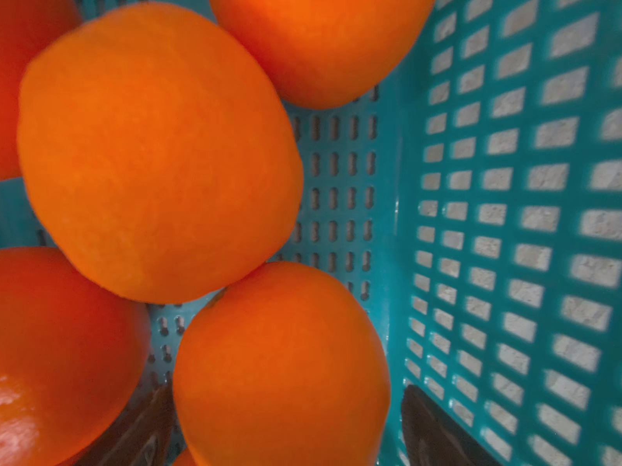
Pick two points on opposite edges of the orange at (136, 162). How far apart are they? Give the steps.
Physical size ~ 6.8 cm
Edges: (36, 212), (277, 95)
Size in the image = sqrt((277 - 36)**2 + (212 - 95)**2) = 268 px
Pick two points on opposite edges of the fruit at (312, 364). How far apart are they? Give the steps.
Physical size ~ 7.0 cm
Edges: (175, 364), (386, 364)
Size in the image = 386 - 175 = 211 px
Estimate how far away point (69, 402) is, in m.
0.088
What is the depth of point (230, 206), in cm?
6.7
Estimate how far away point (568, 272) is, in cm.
7.5
